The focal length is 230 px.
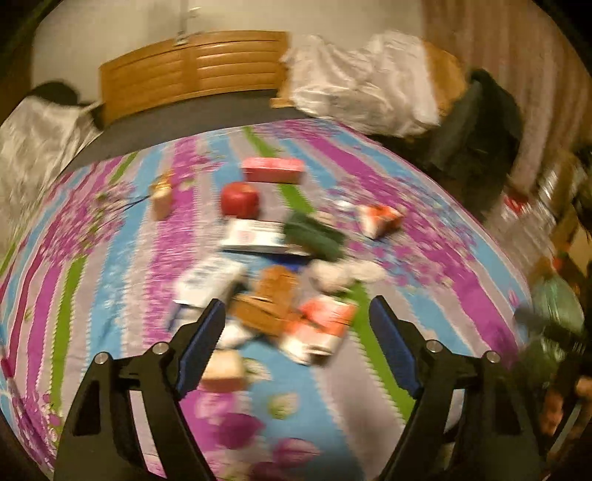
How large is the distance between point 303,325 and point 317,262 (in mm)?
85

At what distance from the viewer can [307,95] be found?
1.042 metres

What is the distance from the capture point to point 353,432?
0.162 meters

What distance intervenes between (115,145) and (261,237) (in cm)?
102.2

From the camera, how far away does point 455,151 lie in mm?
974

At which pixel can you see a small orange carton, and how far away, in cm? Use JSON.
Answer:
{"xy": [380, 220], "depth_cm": 35.4}

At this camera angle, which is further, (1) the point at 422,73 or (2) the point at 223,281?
(1) the point at 422,73

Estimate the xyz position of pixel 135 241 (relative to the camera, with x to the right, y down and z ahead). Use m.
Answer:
(-0.292, -0.005, 0.332)

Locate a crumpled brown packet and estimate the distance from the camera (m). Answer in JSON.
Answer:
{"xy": [270, 300], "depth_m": 0.228}

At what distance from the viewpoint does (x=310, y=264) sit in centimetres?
32.4

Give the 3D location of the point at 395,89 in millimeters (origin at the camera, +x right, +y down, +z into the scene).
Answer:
(655, -1039, 1155)

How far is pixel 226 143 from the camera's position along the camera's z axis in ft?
2.179

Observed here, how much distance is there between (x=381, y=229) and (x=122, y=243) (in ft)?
1.536

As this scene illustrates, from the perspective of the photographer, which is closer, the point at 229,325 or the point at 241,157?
the point at 229,325

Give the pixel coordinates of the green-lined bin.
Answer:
(554,300)

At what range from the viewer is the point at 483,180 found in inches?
41.59

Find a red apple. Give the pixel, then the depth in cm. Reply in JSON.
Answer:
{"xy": [240, 200], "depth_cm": 35.7}

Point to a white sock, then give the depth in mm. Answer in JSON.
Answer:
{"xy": [340, 274], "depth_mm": 277}

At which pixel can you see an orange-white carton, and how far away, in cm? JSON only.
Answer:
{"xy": [321, 326], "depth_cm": 23.9}

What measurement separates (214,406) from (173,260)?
8.71 inches

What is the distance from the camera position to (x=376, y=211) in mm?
375

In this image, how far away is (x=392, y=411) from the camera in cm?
17.7

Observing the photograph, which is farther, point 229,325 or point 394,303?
point 394,303
